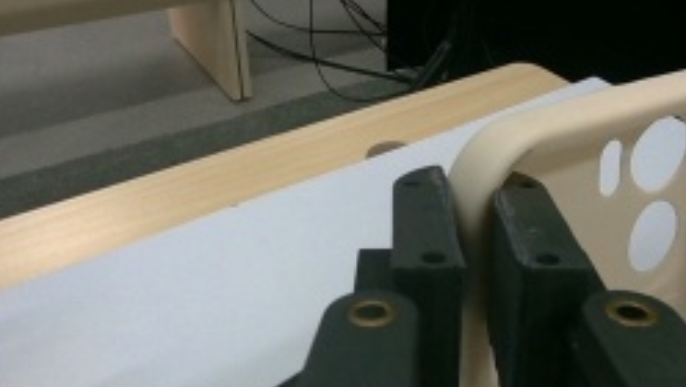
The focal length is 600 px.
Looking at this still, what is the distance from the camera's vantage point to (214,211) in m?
0.477

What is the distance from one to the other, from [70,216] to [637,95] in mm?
437

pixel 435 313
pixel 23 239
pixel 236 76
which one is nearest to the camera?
pixel 435 313

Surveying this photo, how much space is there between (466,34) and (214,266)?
126.0 centimetres

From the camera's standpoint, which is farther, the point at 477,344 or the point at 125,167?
the point at 125,167

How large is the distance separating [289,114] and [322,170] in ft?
4.476

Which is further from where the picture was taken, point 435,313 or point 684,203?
point 684,203

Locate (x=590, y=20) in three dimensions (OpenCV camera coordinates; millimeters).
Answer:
(537, -375, 1237)

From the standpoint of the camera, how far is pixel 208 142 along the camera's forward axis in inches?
68.81

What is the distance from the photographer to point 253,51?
2183 millimetres

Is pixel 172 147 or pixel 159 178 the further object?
pixel 172 147

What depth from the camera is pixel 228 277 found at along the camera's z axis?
1.281 ft

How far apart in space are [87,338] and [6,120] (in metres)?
1.734

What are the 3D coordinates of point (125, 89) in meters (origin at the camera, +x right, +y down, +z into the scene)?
(-0.680, -0.331, 1.988)

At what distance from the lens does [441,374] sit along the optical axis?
0.080 meters

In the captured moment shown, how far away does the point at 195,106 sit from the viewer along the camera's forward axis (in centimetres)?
190.1

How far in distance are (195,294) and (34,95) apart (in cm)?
183.7

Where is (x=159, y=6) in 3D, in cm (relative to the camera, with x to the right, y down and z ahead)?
(-48.3, -49.8, 164.9)

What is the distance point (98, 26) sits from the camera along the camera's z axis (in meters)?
2.361

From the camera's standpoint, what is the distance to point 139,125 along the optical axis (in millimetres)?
1822

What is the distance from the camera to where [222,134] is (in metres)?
1.771

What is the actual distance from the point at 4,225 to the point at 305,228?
0.728ft

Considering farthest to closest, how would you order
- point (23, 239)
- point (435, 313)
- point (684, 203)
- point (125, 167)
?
point (125, 167) > point (23, 239) > point (684, 203) > point (435, 313)
